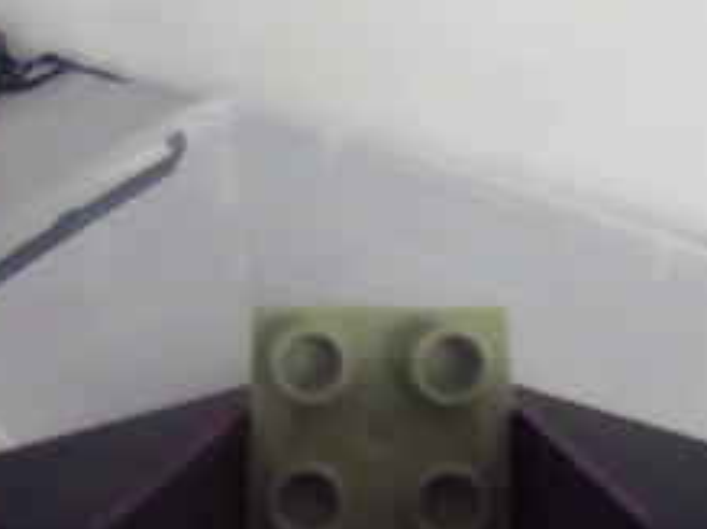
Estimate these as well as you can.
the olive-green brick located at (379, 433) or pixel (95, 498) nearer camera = Pixel (95, 498).
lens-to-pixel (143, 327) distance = 13.3 in.
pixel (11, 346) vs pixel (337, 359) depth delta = 7.6 in.
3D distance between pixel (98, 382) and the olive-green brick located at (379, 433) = 10.7 in.
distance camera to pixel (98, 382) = 12.8 in.
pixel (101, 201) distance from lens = 11.8 in.
